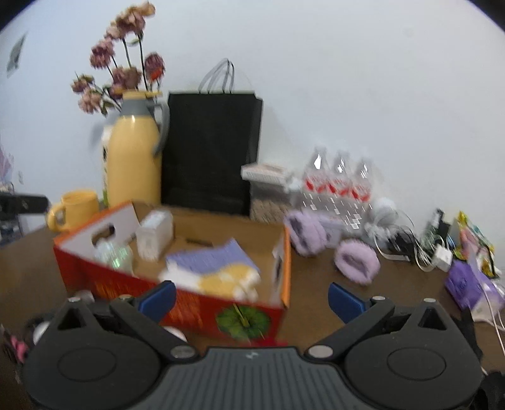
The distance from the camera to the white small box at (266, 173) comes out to 49 cm.
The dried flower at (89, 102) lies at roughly 45 cm from the camera.
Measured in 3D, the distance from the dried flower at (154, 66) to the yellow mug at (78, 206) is 36 cm.
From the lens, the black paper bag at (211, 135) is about 54 cm away.
